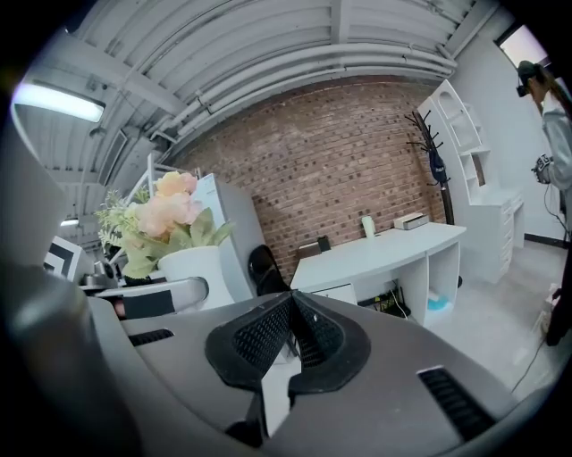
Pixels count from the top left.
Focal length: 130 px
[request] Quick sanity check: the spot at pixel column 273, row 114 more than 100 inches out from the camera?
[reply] No.
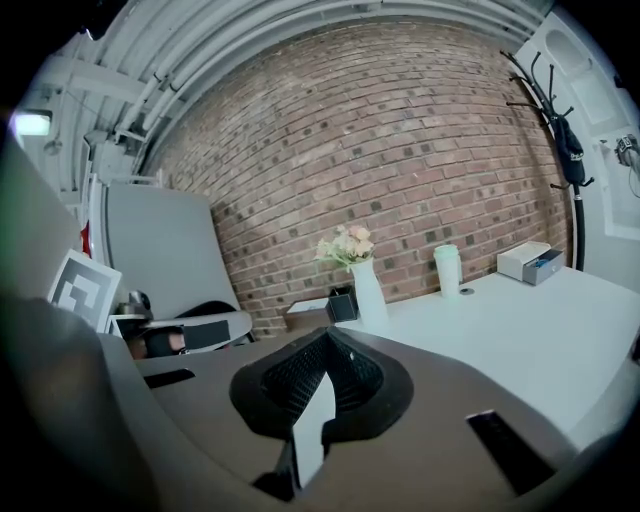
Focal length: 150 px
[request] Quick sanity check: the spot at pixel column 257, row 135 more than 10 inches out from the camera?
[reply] Yes.
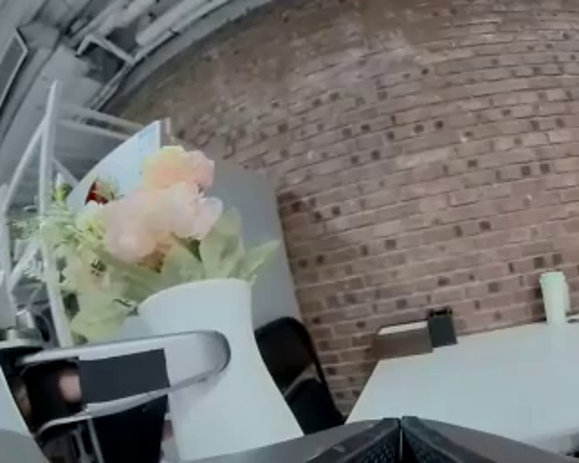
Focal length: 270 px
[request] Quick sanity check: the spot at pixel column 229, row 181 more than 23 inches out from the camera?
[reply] Yes.
